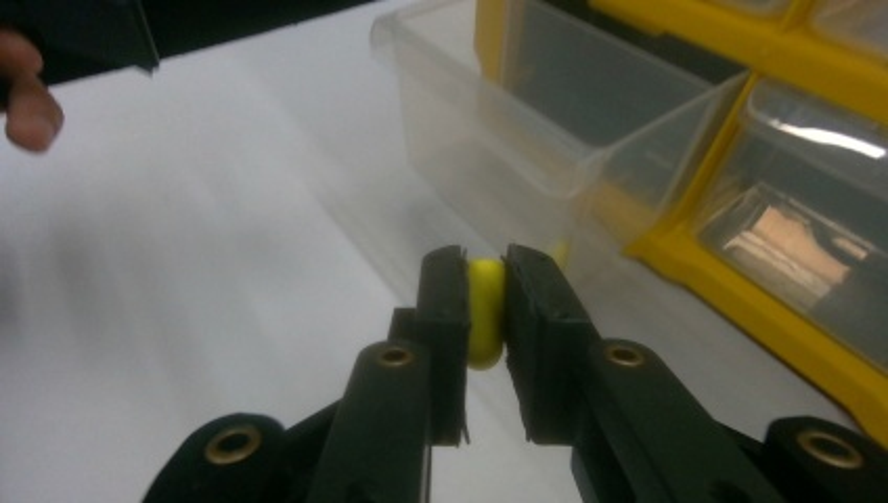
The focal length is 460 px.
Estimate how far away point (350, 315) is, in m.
0.217
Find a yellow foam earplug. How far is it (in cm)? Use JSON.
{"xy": [484, 267], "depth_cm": 9.3}
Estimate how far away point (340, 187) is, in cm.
27.4
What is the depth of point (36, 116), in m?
0.155
